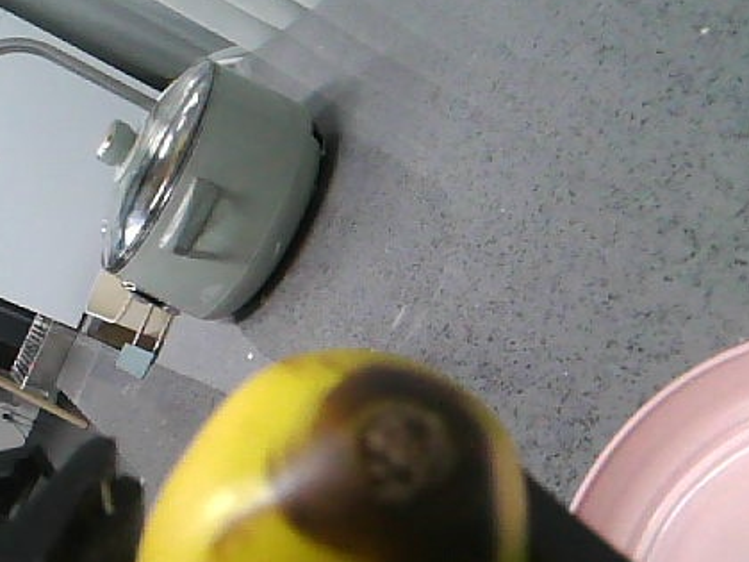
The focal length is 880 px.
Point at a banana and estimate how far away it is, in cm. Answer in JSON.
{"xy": [332, 553], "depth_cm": 7.0}
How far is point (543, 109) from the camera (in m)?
0.552
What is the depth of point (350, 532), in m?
0.070
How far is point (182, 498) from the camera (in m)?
0.079
